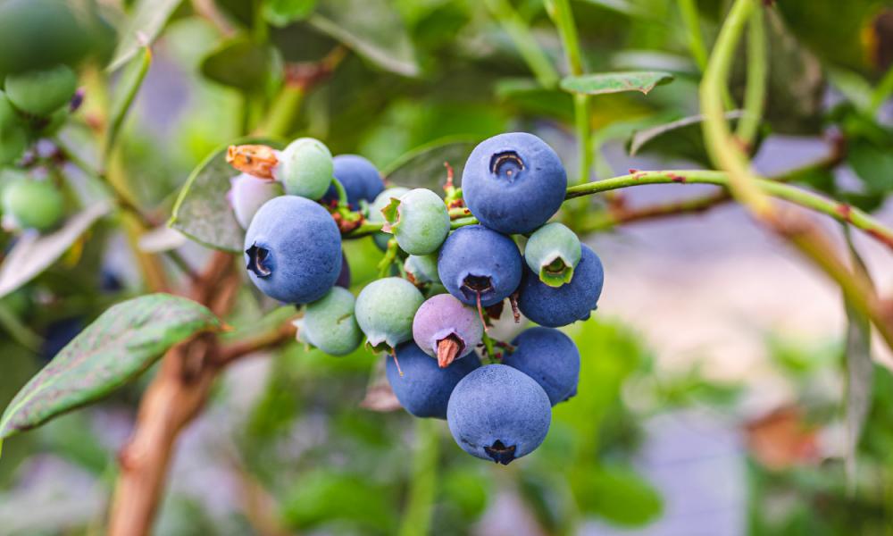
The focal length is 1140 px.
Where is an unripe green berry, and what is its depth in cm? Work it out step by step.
Position in the image: (388, 312)
Edges: (376, 350), (397, 277)
Span in the image = √((397 − 376)² + (350 − 277)²) = 76 px
Physical span ≈ 1.1 cm
Depth = focal length × physical span / span in the image = 1140 × 1.1 / 76 = 16.5 cm
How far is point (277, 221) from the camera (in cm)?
16.1
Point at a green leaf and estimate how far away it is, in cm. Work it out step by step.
Position in the image: (212, 203)
Edges: (200, 243), (234, 142)
Span in the image = √((234 − 200)² + (243 − 142)²) = 107 px
Physical span ≈ 1.7 cm
Depth = focal length × physical span / span in the image = 1140 × 1.7 / 107 = 18.1 cm
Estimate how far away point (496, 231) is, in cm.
15.7
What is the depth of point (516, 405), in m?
0.156
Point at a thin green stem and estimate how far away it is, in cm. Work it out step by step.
Position in the image: (757, 183)
Edges: (570, 188), (891, 231)
Span in the image = √((891 − 570)² + (231 − 188)²) = 324 px
Physical span ≈ 4.5 cm
Depth = focal length × physical span / span in the image = 1140 × 4.5 / 324 = 15.8 cm
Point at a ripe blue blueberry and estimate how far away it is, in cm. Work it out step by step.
Position in the image: (293, 250)
Edges: (282, 196), (304, 303)
Span in the image = √((304 − 282)² + (303 − 196)²) = 109 px
Physical span ≈ 1.6 cm
Depth = focal length × physical span / span in the image = 1140 × 1.6 / 109 = 16.7 cm
